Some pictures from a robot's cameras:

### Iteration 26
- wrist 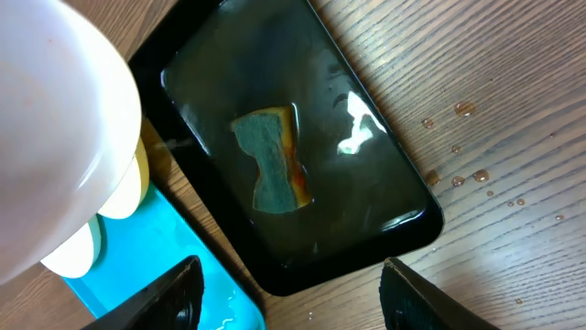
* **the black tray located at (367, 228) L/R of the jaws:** right
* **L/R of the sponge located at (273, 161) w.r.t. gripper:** left

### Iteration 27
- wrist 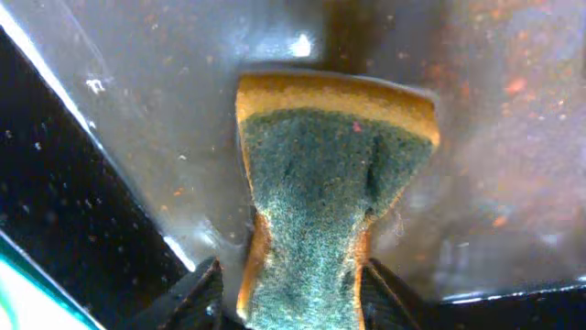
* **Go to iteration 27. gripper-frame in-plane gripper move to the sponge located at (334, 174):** right by 12mm, then up by 34mm
